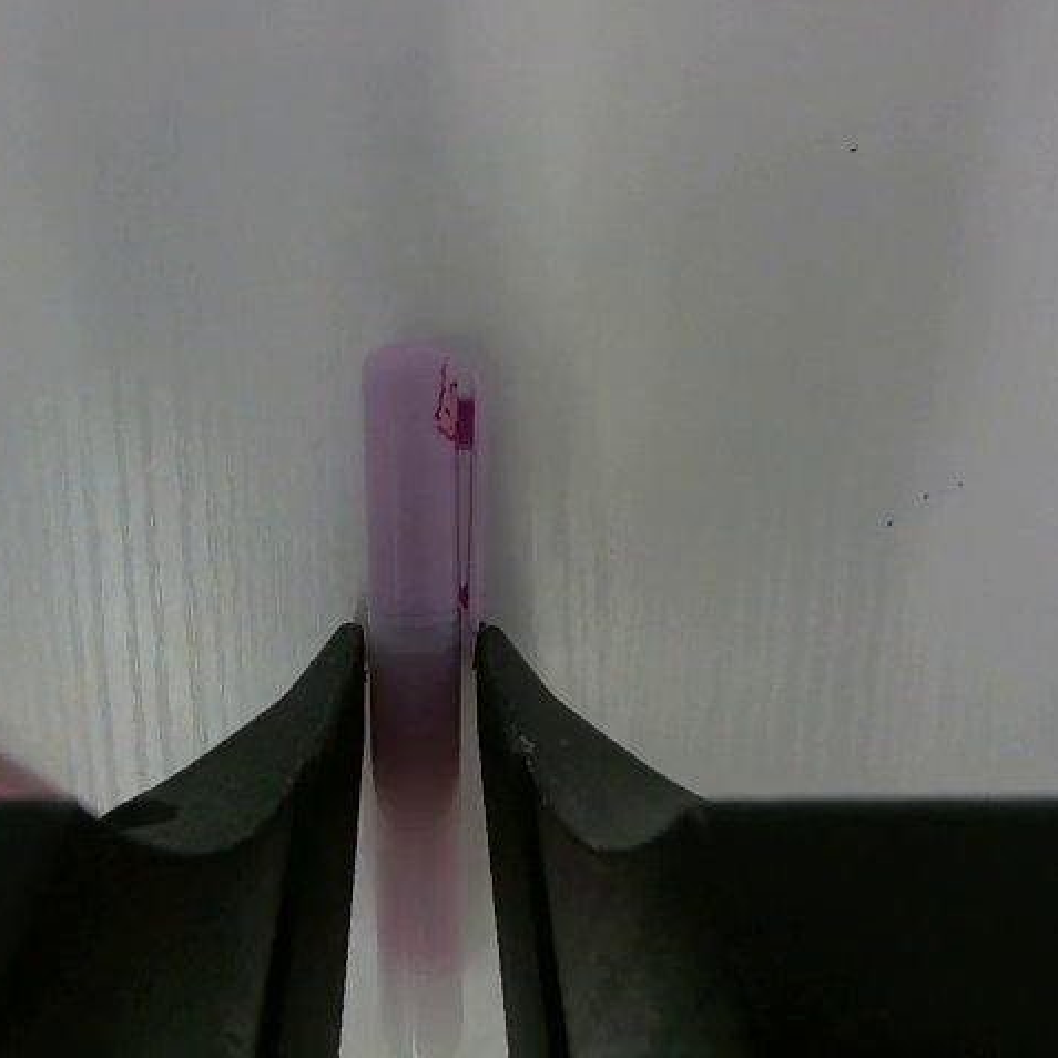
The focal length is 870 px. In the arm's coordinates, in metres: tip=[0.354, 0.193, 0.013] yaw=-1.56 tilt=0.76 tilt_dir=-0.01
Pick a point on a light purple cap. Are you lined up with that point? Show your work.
Light purple cap: pixel (418, 504)
Spot straight below the gripper: (417, 648)
Gap right in the image ≈ 0.000 m
Gap up in the image ≈ 0.025 m
Image right, in the arm's axes = (cos(yaw), sin(yaw)) = (cos(-1.56), sin(-1.56)) = (0.011, -1.000)
Image up, in the arm's axes = (-sin(yaw), cos(yaw)) = (1.000, 0.011)
Move = gap right · image right + gap up · image up = 0.000 · (0.011, -1.000) + 0.025 · (1.000, 0.011) = (0.025, 0.000) m
Target = tip + move = (0.354, 0.193) + (0.025, 0.000) = (0.379, 0.193) m
Distance to move = √(0.025² + 0.000²) = 0.025 m
Lined up (within 0.02 m)? 0.025 ≥ 0.02, so no
